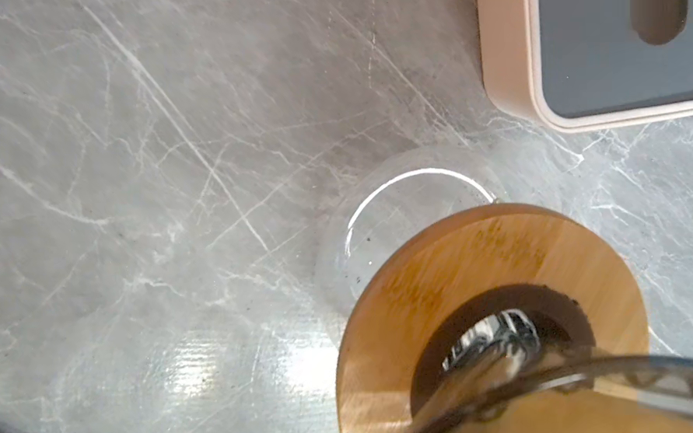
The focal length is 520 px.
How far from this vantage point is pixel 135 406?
282 millimetres

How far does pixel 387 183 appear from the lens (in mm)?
262

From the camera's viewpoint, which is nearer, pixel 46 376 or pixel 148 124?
pixel 148 124

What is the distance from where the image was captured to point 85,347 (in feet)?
0.892

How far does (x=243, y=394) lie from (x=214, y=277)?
59 mm

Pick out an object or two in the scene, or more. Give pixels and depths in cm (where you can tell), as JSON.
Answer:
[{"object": "wooden ring", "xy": [453, 267]}, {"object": "glass server", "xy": [380, 218]}, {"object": "marble worktop", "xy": [64, 41], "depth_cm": 23.7}]

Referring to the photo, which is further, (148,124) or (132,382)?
(132,382)

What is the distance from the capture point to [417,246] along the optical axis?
0.145m

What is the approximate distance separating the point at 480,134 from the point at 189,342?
0.550ft

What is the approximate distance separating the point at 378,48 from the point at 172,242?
12.4 cm

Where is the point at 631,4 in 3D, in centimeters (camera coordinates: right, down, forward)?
(11.6, -8.2, 19.0)

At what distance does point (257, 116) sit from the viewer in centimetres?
25.0

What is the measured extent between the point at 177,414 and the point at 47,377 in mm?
56

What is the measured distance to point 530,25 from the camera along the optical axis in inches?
7.41

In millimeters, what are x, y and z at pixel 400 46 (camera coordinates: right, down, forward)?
(27, -76, 245)

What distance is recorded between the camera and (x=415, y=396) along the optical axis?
0.153 m

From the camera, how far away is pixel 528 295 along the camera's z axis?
148 mm

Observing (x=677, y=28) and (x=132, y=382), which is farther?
(x=132, y=382)
